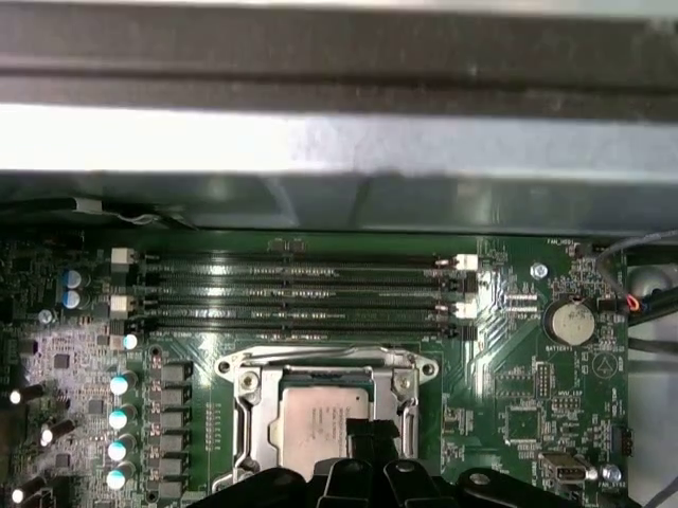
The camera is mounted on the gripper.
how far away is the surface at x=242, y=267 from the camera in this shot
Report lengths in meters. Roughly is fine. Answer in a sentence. In camera coordinates, the surface at x=242, y=267 has a depth of 0.19 meters.
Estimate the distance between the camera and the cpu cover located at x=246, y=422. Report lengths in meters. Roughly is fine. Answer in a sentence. Along the camera's viewing axis, the cpu cover located at x=246, y=422 is 0.19 meters out.
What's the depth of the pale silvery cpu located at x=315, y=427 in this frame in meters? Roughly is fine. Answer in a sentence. The pale silvery cpu located at x=315, y=427 appears at a camera distance of 0.18 meters.
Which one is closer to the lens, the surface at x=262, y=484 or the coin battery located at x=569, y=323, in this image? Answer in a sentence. In this photo, of the surface at x=262, y=484 and the coin battery located at x=569, y=323, the one closer to the camera is the surface at x=262, y=484.
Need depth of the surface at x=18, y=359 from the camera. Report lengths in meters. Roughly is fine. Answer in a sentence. The image puts the surface at x=18, y=359 at a depth of 0.19 meters.
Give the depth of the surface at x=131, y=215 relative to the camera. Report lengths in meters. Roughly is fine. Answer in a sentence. From the look of it, the surface at x=131, y=215 is 0.17 meters from the camera.
